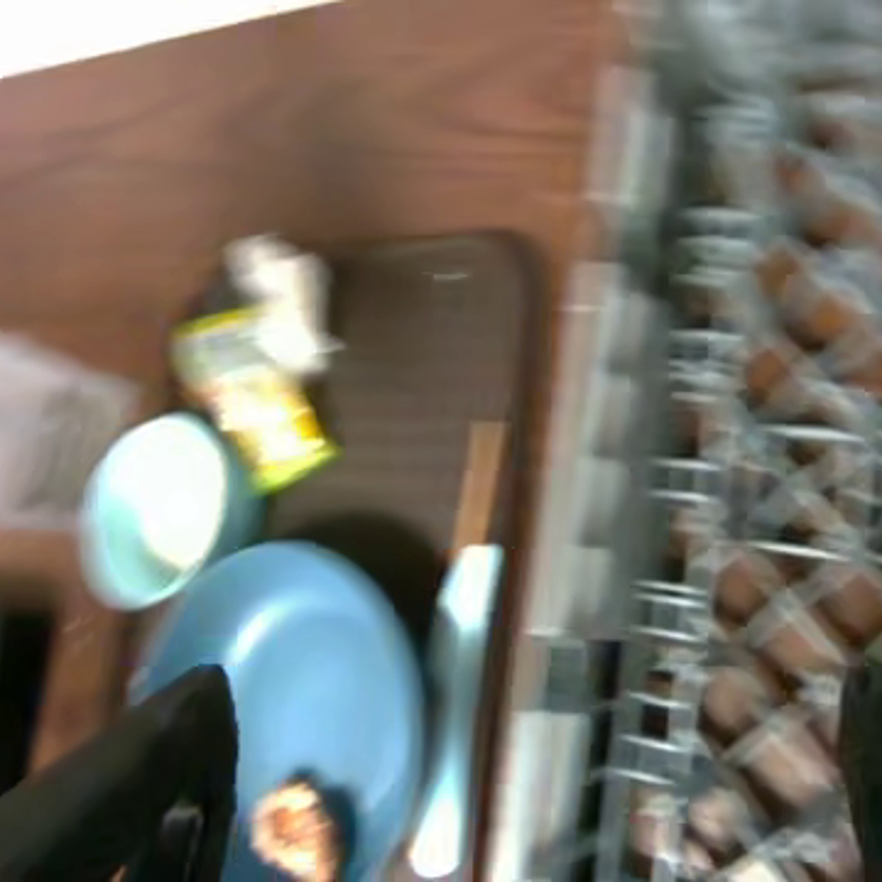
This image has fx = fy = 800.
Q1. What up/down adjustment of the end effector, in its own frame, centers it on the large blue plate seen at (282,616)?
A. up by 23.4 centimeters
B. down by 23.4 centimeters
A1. B

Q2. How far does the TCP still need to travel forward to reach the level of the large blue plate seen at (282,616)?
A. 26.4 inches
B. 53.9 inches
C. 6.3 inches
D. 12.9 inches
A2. D

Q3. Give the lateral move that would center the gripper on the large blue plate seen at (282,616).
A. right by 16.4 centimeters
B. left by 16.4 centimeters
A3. B

